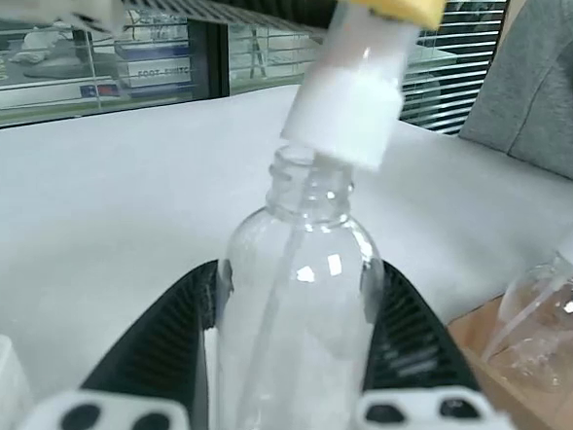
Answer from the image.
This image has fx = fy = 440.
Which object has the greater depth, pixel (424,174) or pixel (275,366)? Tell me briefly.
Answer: Looks like pixel (424,174).
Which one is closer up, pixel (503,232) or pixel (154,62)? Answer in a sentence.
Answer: Pixel (503,232) is the nearer one.
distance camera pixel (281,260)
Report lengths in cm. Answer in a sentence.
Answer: Pixel (281,260) sits about 10.8cm away.
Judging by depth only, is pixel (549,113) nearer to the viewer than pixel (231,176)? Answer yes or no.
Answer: Yes.
